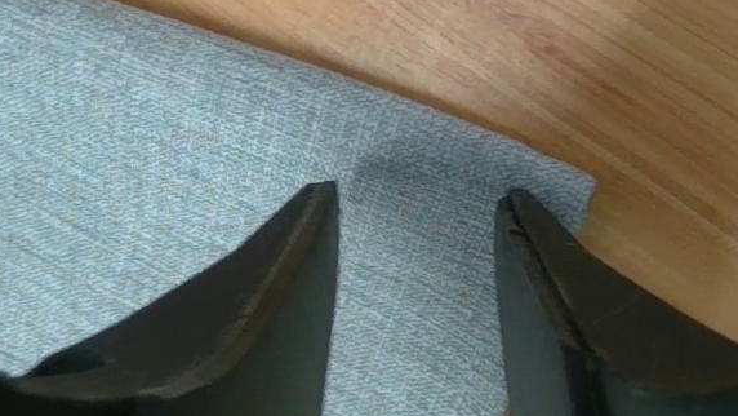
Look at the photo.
Camera-to-pixel (247, 394) range, in centimeters? Leave out the unit.

8.3

Compute the depth of pixel (502, 269) in camera coordinates. I need it in centimeters. Leave out the unit.

14.1

Say which is nearer to the lens: pixel (8, 182) or pixel (361, 218).

pixel (361, 218)

